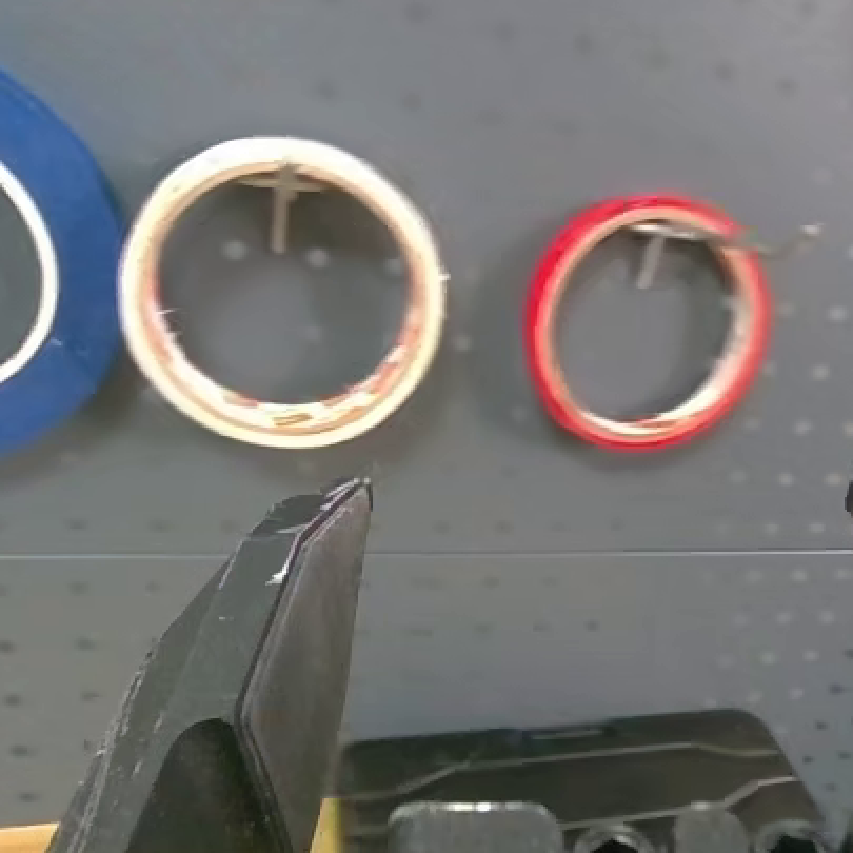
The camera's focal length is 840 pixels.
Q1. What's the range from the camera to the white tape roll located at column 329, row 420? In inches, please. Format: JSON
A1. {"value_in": 10.4}

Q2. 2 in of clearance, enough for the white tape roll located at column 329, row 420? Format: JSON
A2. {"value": false}

